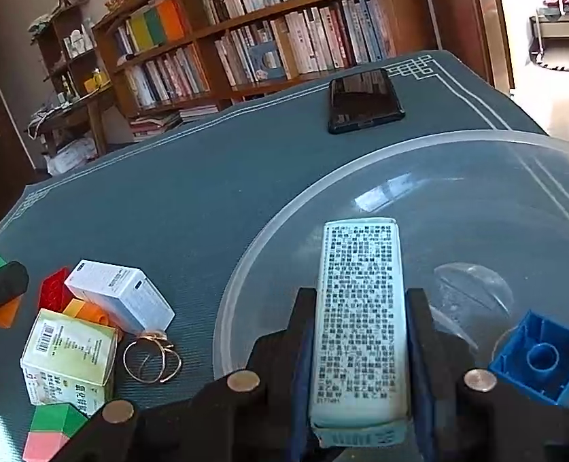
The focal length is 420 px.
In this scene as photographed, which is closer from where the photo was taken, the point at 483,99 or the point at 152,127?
the point at 483,99

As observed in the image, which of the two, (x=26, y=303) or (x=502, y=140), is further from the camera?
(x=26, y=303)

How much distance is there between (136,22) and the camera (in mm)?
1715

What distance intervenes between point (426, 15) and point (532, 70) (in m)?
1.838

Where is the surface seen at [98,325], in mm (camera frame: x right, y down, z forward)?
(-112, 57, 228)

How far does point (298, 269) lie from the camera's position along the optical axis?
9.45 inches

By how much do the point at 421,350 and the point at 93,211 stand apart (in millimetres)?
482

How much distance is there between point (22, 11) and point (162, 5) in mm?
2359

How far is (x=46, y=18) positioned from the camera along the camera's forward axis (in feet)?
7.282

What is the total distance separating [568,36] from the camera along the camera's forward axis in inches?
88.56

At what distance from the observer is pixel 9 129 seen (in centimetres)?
398.0

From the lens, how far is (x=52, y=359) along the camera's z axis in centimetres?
19.4

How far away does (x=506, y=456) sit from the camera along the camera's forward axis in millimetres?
54

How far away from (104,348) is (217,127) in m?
0.407

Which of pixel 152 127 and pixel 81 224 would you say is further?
pixel 152 127

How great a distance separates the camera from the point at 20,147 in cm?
416.0

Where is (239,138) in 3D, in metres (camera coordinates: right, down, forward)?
(-0.056, -0.110, 0.494)

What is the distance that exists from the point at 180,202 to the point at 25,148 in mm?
4956

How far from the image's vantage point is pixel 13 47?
324.8cm

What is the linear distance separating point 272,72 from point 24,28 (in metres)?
2.963

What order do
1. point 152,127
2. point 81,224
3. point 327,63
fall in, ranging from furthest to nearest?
point 152,127 → point 327,63 → point 81,224

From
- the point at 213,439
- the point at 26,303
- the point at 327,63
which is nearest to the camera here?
the point at 213,439

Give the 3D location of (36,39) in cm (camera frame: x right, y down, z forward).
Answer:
(-186.5, -129.0, 240.9)
